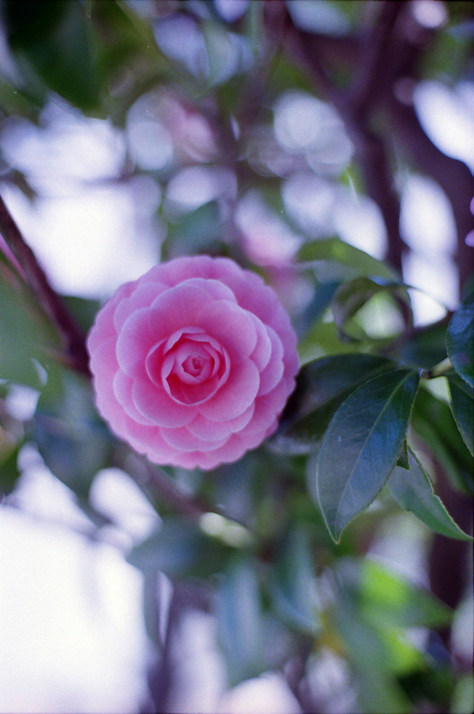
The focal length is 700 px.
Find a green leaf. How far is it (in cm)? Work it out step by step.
Location: (363, 446)
Edges: (326, 523), (400, 369)
Size in the image = √((400 − 326)² + (523 − 369)²) = 171 px
Actual size ≈ 6.0 cm
Distance from the camera = focal length × actual size ÷ size in the image = 700 × 6.0 ÷ 171 = 24.6 cm
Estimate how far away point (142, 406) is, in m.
0.26
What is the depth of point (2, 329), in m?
0.21
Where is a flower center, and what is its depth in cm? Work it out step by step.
Location: (189, 365)
Edges: (146, 361), (228, 370)
Size in the image = √((228 − 146)² + (370 − 361)²) = 82 px
Actual size ≈ 3.1 cm
Distance from the camera = focal length × actual size ÷ size in the image = 700 × 3.1 ÷ 82 = 26.5 cm
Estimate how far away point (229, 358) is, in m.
0.26
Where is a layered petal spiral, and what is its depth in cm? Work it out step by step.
Location: (193, 361)
Edges: (150, 460), (236, 264)
Size in the image = √((236 − 150)² + (460 − 264)²) = 214 px
Actual size ≈ 8.1 cm
Distance from the camera = focal length × actual size ÷ size in the image = 700 × 8.1 ÷ 214 = 26.5 cm
